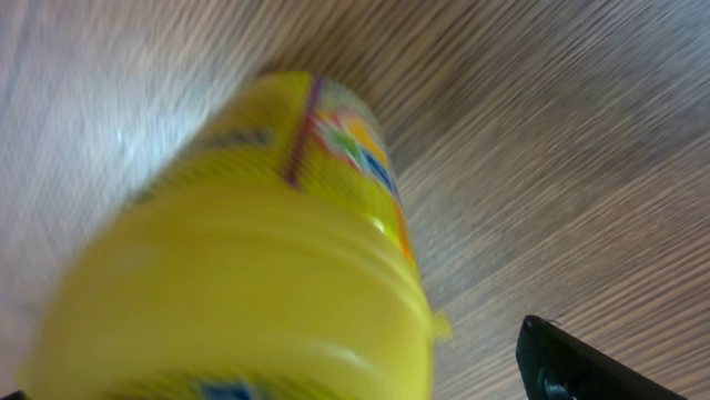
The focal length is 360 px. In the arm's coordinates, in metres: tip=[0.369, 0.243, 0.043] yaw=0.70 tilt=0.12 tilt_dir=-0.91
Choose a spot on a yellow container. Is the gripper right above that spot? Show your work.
Yellow container: at (245, 245)
Where the gripper would land: (352, 215)
Error right in the picture ≈ -0.020 m
Error up in the picture ≈ 0.035 m (as if seen from straight overhead; perspective puts the point's pixel below the landing spot)
Picture right, in the arm's axes = (cos(yaw), sin(yaw)) = (cos(0.70), sin(0.70)) = (0.765, 0.644)
Picture up, in the arm's axes = (-sin(yaw), cos(yaw)) = (-0.644, 0.765)
Move = error right × picture right + error up × picture up = -0.020 × (0.765, 0.644) + 0.035 × (-0.644, 0.765) = (-0.038, 0.014) m
Target = tip + move = (0.369, 0.243) + (-0.038, 0.014) = (0.331, 0.257) m
Length of the move = √((-0.038)² + 0.014²) = 0.040 m
Lined up (within 0.02 m)? 0.040 ≥ 0.02, so no
